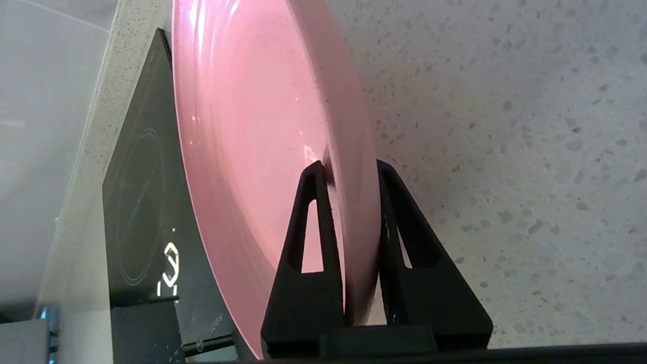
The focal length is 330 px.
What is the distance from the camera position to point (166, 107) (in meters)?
0.388

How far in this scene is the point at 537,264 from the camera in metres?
0.118

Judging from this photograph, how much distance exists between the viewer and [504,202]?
0.421 ft

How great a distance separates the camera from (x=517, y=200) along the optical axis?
0.125m

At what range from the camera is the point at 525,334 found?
119 mm

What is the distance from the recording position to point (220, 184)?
240mm

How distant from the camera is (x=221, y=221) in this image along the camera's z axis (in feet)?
0.774

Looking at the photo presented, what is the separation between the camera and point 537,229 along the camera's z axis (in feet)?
0.391

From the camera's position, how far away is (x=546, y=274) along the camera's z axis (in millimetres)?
115
